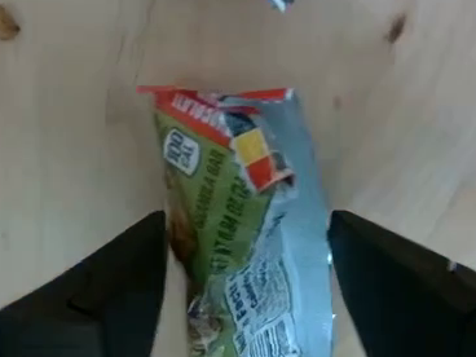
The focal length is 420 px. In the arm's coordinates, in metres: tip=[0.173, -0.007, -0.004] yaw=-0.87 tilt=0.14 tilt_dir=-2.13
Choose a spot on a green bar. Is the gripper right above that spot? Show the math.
Green bar: at (239, 242)
Going straight down, the gripper lands at: (250, 226)
Offset right in the image ≈ -0.005 m
Offset up in the image ≈ 0.010 m, ignoring height (the point only appears below the landing spot because of the viewpoint)
Image right, in the arm's axes = (cos(yaw), sin(yaw)) = (cos(-0.87), sin(-0.87)) = (0.645, -0.764)
Image up, in the arm's axes = (-sin(yaw), cos(yaw)) = (0.764, 0.645)
Move = offset right × image right + offset up × image up = -0.005 × (0.645, -0.764) + 0.010 × (0.764, 0.645) = (0.004, 0.010) m
Target = tip + move = (0.173, -0.007) + (0.004, 0.010) = (0.177, 0.003) m
Distance to move = √(0.004² + 0.010²) = 0.011 m
Lined up (within 0.02 m)? 0.011 < 0.02, so yes
